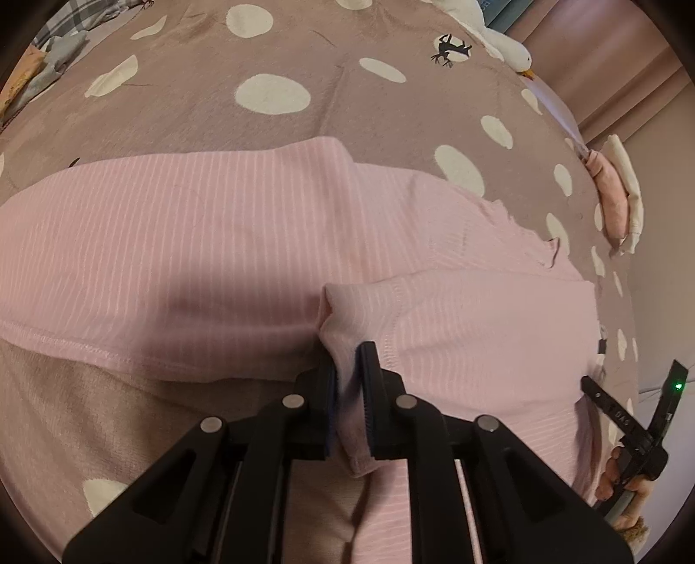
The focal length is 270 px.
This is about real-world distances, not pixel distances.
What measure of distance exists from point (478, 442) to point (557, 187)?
51.0 cm

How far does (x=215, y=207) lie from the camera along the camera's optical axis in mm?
130

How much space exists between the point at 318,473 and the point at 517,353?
0.166 metres

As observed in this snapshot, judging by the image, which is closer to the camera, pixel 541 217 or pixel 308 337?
pixel 308 337

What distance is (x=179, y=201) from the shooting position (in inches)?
4.84

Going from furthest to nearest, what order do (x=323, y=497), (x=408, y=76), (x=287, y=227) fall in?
(x=408, y=76) → (x=287, y=227) → (x=323, y=497)

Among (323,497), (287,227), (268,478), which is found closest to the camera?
(268,478)

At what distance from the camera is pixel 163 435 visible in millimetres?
82

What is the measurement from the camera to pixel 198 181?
0.430ft

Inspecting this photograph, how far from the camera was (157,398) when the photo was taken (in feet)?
0.286

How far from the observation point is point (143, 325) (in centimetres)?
9.6

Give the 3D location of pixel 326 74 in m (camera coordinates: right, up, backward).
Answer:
(-0.023, 0.223, -0.219)

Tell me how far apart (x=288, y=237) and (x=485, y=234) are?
0.545ft

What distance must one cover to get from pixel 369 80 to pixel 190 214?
10.12 inches

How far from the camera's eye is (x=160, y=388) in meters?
0.090

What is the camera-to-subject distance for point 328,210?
0.484 ft

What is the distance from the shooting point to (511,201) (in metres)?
0.261

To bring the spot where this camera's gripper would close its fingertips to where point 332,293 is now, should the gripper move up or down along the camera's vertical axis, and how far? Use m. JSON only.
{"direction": "up", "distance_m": 0.031}

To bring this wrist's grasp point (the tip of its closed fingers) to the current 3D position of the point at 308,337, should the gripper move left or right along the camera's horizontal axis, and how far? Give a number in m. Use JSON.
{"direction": "left", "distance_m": 0.019}

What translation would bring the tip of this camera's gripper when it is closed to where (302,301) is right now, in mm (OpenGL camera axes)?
(-23, 26, 0)

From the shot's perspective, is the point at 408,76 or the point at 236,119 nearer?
the point at 236,119

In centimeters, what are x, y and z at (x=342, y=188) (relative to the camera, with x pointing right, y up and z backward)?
(-0.4, 5.5, -14.6)

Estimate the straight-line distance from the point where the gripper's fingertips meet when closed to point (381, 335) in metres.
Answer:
0.019

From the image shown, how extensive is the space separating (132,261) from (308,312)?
0.098m

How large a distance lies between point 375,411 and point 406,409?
0.010 meters

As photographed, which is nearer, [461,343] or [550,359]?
[461,343]

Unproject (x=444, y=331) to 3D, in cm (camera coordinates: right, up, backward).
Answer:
(5.7, -2.8, -15.0)
